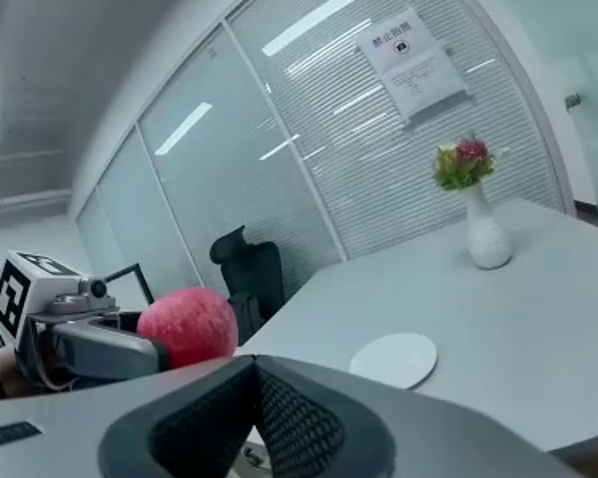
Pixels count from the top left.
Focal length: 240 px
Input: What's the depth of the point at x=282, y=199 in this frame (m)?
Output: 1.354 metres
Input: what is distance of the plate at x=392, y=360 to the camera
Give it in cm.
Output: 39.8 centimetres
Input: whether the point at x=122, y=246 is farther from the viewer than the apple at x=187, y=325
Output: yes
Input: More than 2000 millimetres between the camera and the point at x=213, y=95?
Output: no
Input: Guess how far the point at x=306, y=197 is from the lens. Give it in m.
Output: 1.298 metres
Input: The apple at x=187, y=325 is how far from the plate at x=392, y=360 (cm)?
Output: 38.8 centimetres
